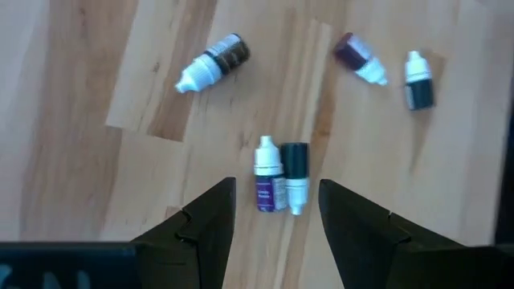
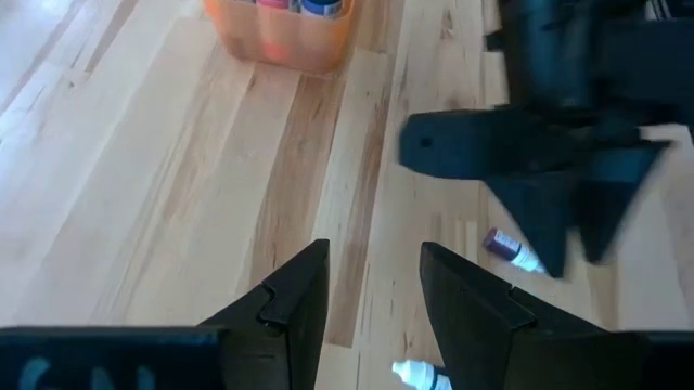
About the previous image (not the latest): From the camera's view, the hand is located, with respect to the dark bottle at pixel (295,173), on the left.
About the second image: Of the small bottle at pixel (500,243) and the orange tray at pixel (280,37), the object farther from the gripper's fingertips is the orange tray.
